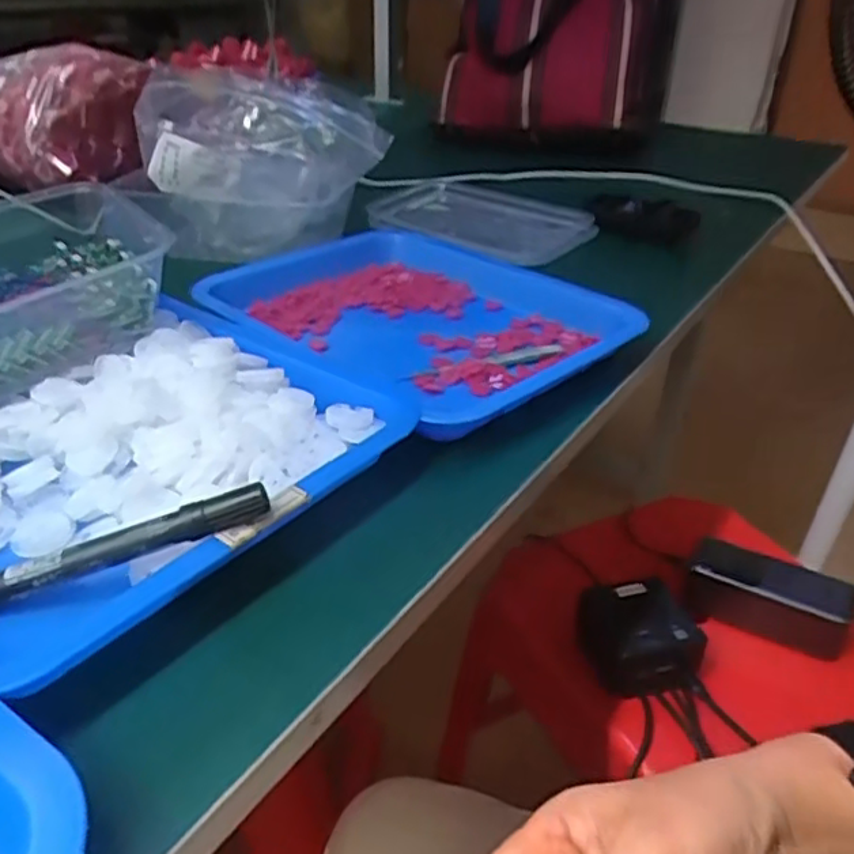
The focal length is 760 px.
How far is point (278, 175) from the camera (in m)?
0.590
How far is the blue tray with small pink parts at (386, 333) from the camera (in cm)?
55.3
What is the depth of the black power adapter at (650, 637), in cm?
62.1
